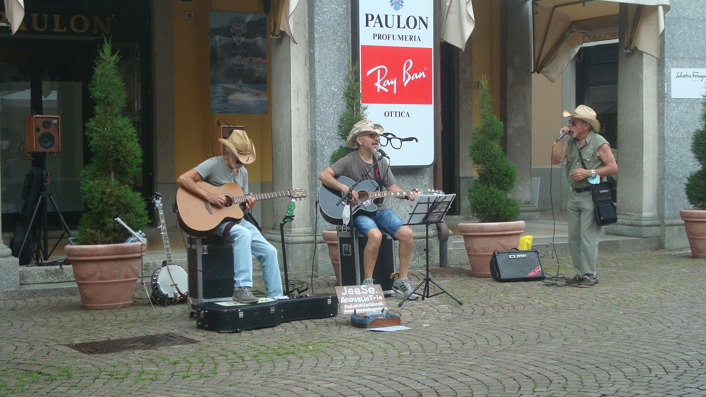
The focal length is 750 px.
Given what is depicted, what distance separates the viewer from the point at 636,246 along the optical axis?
11.2 m

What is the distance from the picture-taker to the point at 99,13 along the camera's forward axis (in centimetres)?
1185

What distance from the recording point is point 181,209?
6.59m

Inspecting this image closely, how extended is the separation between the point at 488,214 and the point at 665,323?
3.22m

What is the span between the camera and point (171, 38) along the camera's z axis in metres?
12.0

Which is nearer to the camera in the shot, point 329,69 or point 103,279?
point 103,279

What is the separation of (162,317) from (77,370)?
1.92 metres

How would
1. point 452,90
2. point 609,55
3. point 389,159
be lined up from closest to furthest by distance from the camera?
point 389,159
point 452,90
point 609,55

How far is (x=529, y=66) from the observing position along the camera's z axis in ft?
46.0

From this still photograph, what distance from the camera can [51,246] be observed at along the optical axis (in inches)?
402

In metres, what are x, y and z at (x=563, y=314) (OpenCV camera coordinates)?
(1.91, 1.05, 6.77)

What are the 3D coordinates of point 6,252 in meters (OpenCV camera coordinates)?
(-3.53, 0.55, 7.62)

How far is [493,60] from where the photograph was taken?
14.5 meters

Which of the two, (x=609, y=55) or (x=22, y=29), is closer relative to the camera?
(x=22, y=29)

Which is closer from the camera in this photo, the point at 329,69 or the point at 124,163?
the point at 124,163

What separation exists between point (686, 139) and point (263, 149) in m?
6.72

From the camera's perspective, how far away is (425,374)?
15.7ft

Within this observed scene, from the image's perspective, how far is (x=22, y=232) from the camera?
8102mm

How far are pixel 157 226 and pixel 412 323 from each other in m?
6.64

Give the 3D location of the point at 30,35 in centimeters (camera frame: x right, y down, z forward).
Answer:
(-494, -250, 1147)

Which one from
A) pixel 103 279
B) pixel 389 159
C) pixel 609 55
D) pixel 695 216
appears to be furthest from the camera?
pixel 609 55

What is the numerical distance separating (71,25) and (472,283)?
24.7 feet

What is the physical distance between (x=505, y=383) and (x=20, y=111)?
972cm
